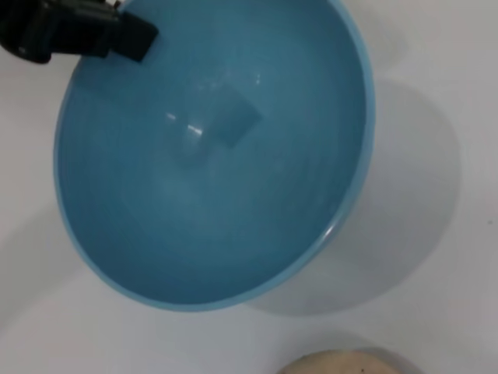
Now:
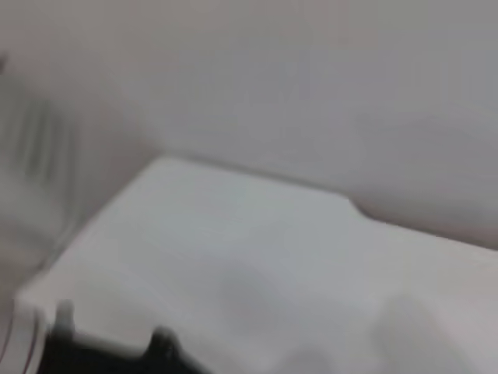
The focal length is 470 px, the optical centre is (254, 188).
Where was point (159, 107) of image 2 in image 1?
out of view
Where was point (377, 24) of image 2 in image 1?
out of view
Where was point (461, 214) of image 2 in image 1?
out of view
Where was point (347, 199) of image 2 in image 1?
out of view
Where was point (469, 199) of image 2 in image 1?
out of view
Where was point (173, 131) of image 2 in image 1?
out of view
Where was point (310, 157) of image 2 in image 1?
out of view
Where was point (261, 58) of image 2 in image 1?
out of view
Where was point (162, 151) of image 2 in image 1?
out of view
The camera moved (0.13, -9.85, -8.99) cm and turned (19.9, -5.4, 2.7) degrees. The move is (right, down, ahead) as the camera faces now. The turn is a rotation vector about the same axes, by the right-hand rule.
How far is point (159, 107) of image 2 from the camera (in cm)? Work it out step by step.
Same point in image 1: out of view, so can't triangulate
Estimated depth ≈ 65.1 cm
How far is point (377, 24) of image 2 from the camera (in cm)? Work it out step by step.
Same point in image 1: out of view, so can't triangulate
Estimated depth ≈ 35.5 cm
